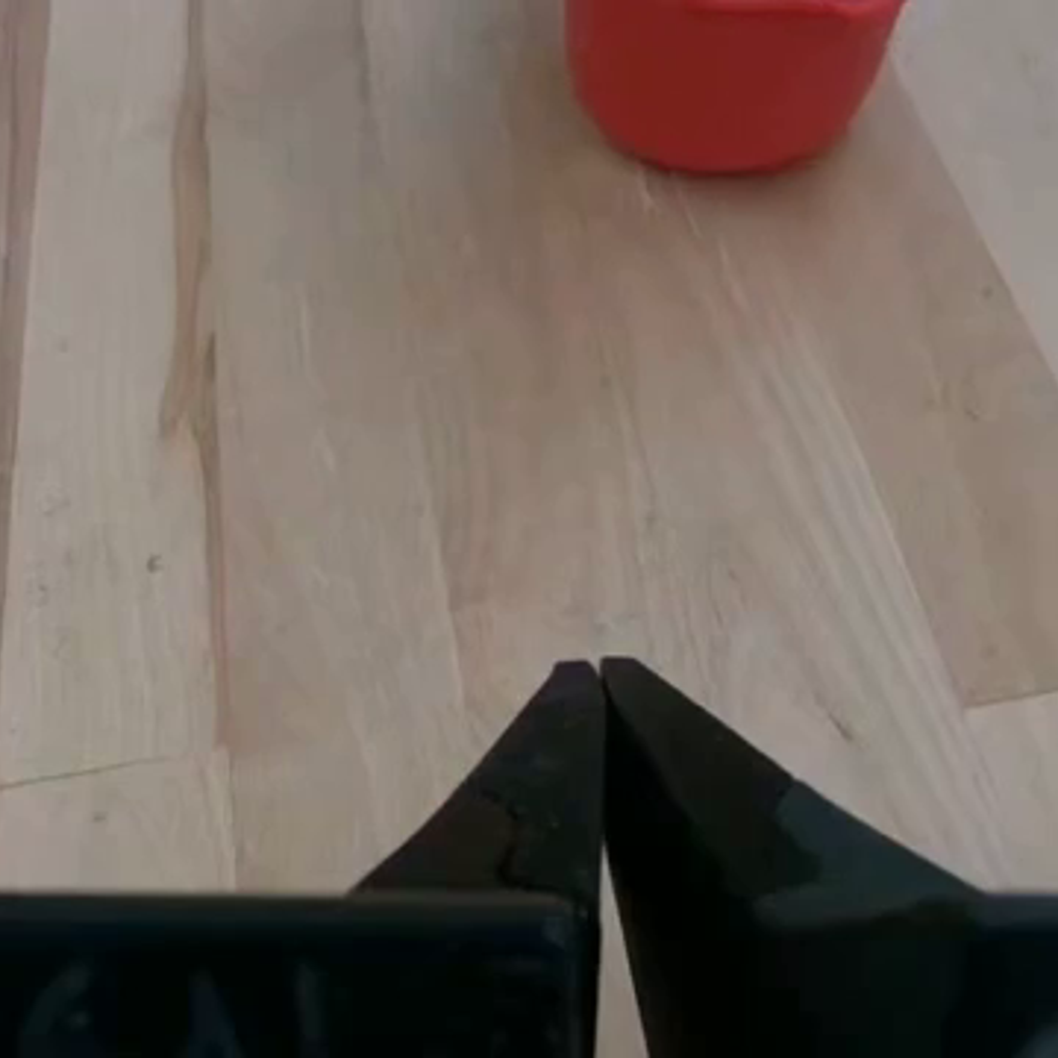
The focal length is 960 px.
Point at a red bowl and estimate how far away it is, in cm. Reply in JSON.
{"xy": [724, 83], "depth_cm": 21.0}
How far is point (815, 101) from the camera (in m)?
0.22
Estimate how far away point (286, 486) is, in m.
0.21
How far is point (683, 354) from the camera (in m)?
0.22
